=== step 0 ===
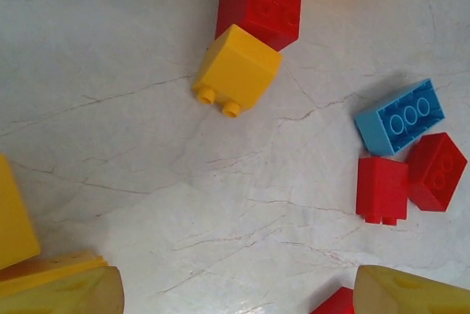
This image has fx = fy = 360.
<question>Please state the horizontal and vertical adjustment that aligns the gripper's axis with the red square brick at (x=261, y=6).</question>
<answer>1.3 cm right and 5.8 cm up</answer>
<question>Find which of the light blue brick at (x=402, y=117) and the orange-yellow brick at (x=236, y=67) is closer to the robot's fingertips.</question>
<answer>The orange-yellow brick</answer>
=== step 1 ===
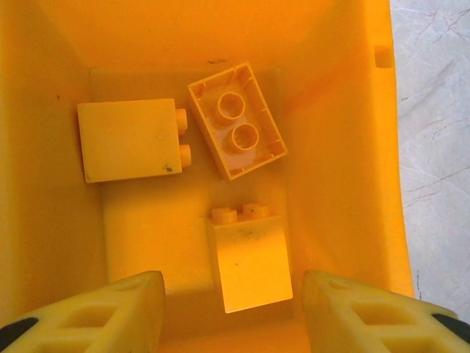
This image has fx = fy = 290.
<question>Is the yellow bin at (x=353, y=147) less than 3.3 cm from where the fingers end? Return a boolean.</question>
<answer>False</answer>
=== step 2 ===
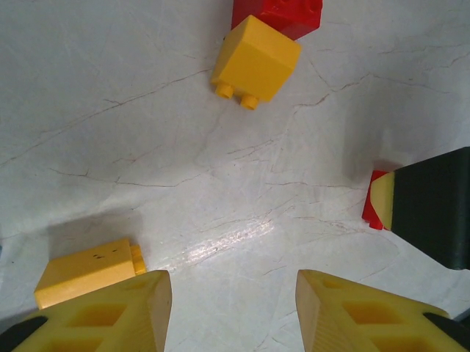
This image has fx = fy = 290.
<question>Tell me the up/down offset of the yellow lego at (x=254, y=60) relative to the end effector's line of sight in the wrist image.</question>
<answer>6.2 cm up</answer>
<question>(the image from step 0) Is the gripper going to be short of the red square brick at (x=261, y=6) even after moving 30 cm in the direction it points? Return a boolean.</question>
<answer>False</answer>
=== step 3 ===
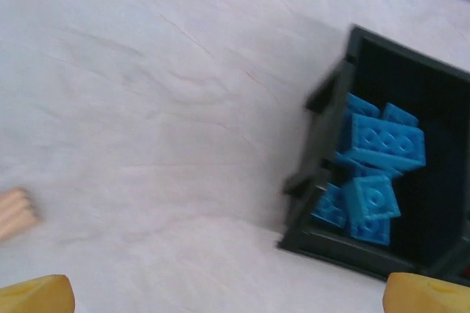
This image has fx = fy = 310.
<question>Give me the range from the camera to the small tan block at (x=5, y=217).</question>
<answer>22.4 cm</answer>
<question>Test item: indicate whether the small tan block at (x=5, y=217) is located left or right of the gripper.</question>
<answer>Left</answer>
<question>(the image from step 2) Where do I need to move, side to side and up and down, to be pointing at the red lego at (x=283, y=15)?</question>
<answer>2.3 cm right and 8.2 cm up</answer>
